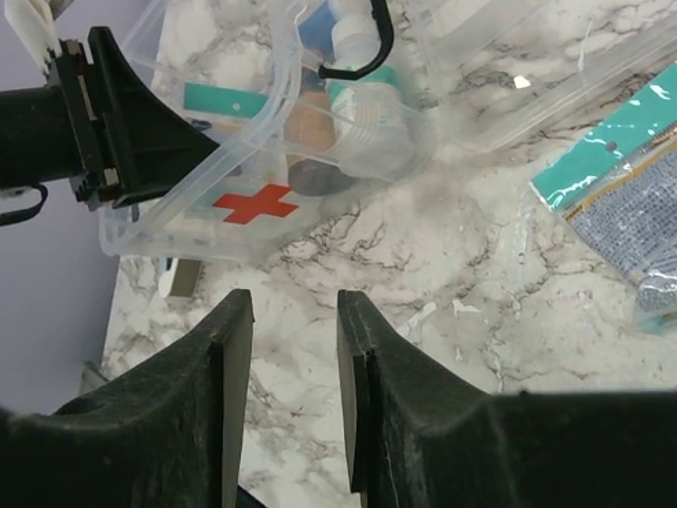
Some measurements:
[request] is the red cross on the gripper's right side
Options: No | Yes
[reply] No
[request] is the teal-topped packet on the gripper's right side
Options: Yes | No
[reply] Yes
[request] Looking at this photo, what's the depth of the red cross?
Options: 0.650 metres | 0.186 metres | 1.217 metres | 0.348 metres
[reply] 0.348 metres
[request] How much more forward travel do the fingers need to be level with the teal-topped packet?
Options: 0.068 metres | 0.099 metres | 0.047 metres
[reply] 0.068 metres
